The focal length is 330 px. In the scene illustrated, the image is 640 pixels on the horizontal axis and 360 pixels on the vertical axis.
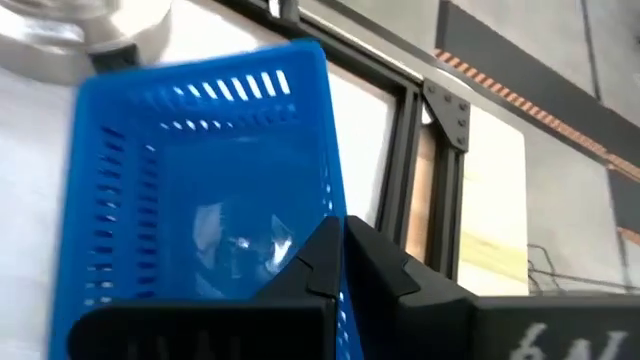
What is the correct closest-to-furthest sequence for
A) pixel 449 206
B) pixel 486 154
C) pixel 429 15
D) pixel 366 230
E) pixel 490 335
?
pixel 490 335, pixel 366 230, pixel 449 206, pixel 486 154, pixel 429 15

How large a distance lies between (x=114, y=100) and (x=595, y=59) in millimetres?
3493

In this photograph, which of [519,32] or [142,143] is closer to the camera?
[142,143]

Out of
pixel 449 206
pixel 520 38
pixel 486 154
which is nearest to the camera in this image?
pixel 449 206

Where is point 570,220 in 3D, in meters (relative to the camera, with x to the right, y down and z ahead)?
(1.440, 0.227, 1.843)

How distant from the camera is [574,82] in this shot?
7.702 ft

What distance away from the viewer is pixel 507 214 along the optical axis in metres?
0.35

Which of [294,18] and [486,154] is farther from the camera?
[486,154]

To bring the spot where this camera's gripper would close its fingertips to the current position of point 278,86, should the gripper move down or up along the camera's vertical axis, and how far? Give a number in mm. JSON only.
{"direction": "up", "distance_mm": 67}

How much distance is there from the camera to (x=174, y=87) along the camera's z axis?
0.531 ft

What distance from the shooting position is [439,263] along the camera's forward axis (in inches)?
10.99

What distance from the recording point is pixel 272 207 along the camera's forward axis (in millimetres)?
183

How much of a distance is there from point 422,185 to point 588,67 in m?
3.10

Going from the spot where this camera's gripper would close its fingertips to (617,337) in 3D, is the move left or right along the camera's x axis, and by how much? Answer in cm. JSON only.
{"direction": "right", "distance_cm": 2.4}

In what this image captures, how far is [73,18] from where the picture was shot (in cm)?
18.4

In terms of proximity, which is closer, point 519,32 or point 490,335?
point 490,335

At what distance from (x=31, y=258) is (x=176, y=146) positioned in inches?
3.89

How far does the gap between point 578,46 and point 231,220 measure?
10.930 feet

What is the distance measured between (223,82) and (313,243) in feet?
0.36

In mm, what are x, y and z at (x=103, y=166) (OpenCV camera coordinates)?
(-102, -7, 155)

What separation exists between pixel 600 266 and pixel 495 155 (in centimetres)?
209.1

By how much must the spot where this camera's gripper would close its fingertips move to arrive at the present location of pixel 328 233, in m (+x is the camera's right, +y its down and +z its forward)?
(-0.008, -0.004, -0.019)

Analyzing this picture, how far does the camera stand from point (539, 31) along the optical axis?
2.36 meters

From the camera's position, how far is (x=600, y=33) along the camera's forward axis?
2771 mm

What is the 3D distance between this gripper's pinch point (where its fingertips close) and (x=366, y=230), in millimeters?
17

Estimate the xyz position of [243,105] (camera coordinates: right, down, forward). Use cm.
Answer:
(-4.0, -4.1, 17.8)

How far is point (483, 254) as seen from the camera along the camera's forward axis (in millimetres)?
317
